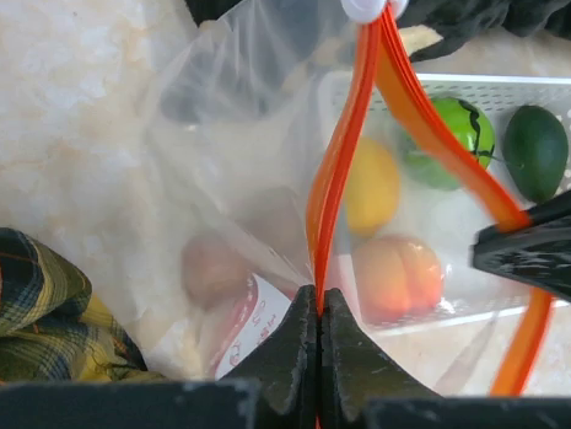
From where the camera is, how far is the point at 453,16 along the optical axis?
1.349 feet

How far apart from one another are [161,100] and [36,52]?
10.3 cm

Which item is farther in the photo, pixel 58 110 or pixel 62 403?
pixel 58 110

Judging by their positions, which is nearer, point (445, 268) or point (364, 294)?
point (364, 294)

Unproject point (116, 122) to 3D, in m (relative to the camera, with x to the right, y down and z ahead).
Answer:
(-0.141, -0.076, 0.414)

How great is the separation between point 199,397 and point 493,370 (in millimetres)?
498

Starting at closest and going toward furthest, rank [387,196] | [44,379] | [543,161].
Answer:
1. [44,379]
2. [387,196]
3. [543,161]

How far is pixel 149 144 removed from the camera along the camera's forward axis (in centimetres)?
41.7

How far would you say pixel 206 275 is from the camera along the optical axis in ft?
1.304

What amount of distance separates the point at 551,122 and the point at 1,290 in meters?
0.479

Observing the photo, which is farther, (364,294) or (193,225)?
(193,225)

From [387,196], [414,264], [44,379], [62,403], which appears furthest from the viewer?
[387,196]

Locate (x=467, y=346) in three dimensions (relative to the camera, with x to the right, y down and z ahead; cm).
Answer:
(18.0, 13.0, 45.8)

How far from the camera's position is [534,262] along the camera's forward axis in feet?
0.585

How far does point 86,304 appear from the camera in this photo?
33.4 cm

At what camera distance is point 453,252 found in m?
0.467

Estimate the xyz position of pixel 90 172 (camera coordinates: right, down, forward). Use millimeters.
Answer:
(-158, -33, 401)

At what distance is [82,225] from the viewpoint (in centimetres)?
39.2

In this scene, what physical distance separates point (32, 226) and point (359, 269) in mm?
257

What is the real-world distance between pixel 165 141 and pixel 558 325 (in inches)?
17.33

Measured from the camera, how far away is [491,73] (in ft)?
1.722

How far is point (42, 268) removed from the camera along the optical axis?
0.879ft

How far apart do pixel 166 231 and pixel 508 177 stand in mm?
355
